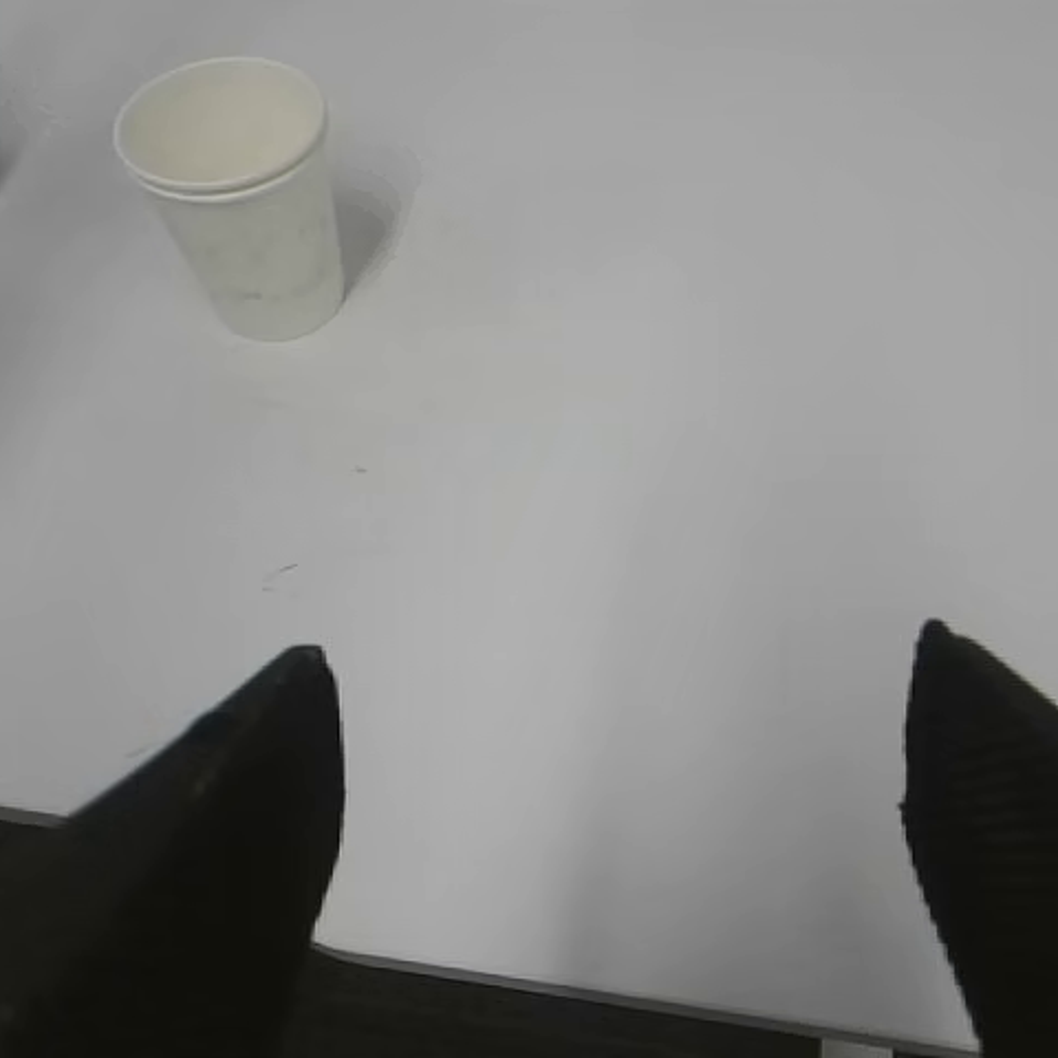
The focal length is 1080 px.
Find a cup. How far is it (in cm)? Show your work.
Pixel: (239, 197)
Edges: (176, 241), (327, 145)
Apparent size = √((327 − 176)² + (241 − 145)²) = 179 px
Real size ≈ 6.4 cm
Depth = focal length × real size ÷ apparent size = 1080 × 6.4 ÷ 179 = 38.6 cm
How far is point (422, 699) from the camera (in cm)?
34.9
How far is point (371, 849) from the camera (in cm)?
32.1
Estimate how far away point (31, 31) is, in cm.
54.7
